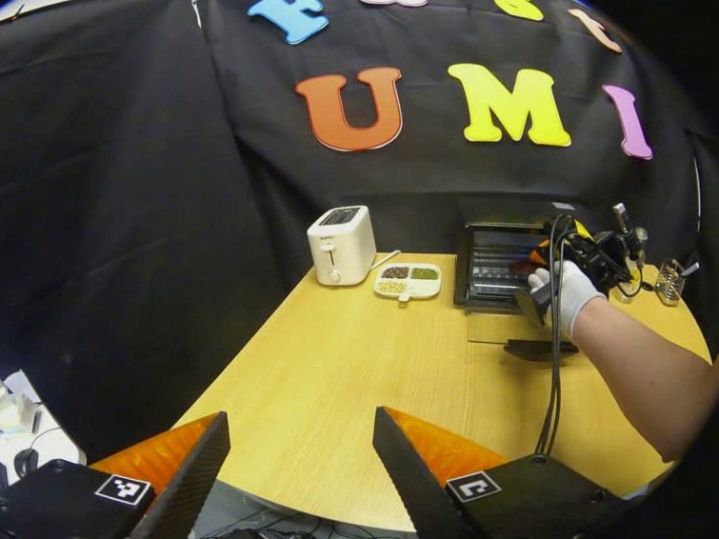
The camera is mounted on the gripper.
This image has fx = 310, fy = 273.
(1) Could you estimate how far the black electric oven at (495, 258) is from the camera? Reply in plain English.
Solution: The range from the camera to the black electric oven at (495, 258) is 70.4 cm.
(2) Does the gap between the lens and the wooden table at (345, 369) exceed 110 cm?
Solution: no
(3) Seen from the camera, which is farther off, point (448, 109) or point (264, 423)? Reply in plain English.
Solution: Of the two, point (448, 109) and point (264, 423), the farther is point (448, 109).
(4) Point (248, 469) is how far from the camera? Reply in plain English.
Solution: Point (248, 469) has a depth from the camera of 29.8 cm.
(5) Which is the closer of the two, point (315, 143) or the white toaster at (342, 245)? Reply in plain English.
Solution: In the comparison between point (315, 143) and the white toaster at (342, 245), the closer to the camera is the white toaster at (342, 245).
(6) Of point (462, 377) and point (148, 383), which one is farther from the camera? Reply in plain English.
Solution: Of point (148, 383) and point (462, 377), the more distant from the viewpoint is point (148, 383).
